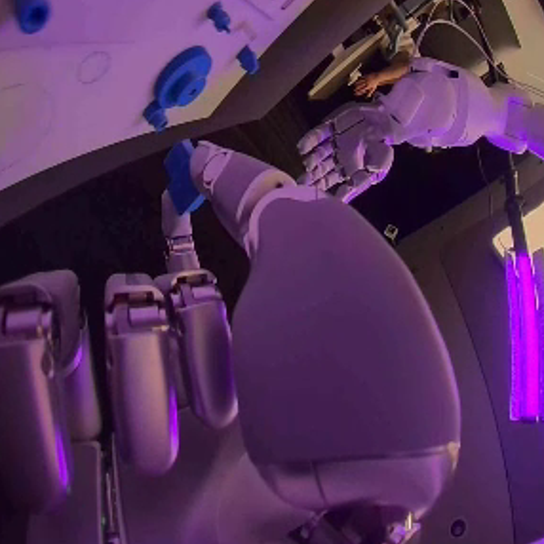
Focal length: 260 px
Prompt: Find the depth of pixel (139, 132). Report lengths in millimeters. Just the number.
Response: 241

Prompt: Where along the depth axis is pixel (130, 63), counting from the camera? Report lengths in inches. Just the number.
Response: 5.6

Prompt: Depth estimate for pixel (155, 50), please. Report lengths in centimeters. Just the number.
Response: 15.0

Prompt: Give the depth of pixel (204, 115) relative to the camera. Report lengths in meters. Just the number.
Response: 0.356

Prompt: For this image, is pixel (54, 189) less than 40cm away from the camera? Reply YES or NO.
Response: YES

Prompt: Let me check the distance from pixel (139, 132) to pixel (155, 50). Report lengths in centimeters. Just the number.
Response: 10.8

